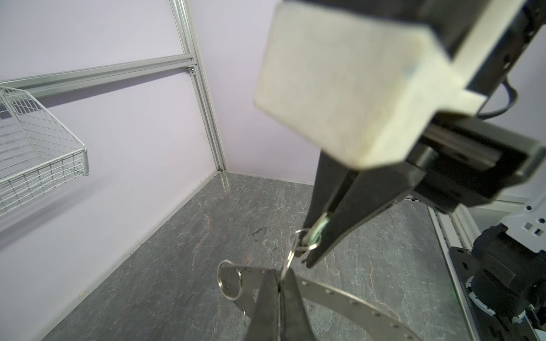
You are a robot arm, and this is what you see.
What's the distance from my viewpoint to the white-tagged key @ 321,224? In cm, please. Just the number.

11.1

Tell me how far into the scene the spot at pixel 119,45 sits, measured from the camera. In cm, please. Just the number.

46.3

Pick the farther one: the spot at pixel 119,109 or the spot at pixel 247,270.

spot at pixel 119,109

